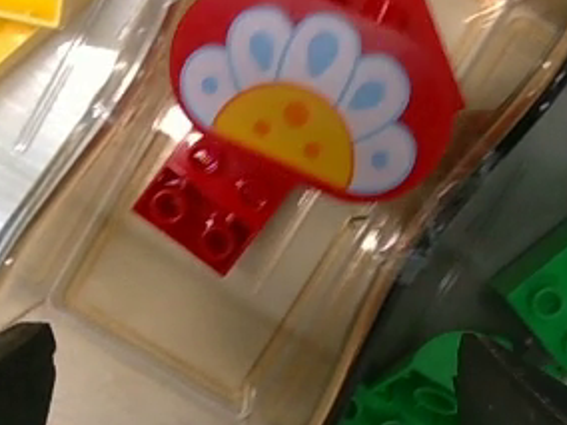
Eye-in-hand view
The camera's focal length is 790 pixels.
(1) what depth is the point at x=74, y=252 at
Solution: 23.8 cm
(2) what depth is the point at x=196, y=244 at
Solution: 21.8 cm
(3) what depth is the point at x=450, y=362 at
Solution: 20.9 cm
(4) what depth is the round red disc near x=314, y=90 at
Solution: 17.3 cm
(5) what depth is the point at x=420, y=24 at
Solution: 19.5 cm
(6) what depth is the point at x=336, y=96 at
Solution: 17.3 cm
